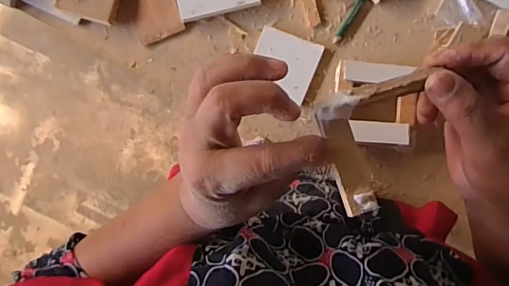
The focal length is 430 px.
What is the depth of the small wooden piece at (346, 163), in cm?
24.8
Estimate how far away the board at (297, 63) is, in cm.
54.3
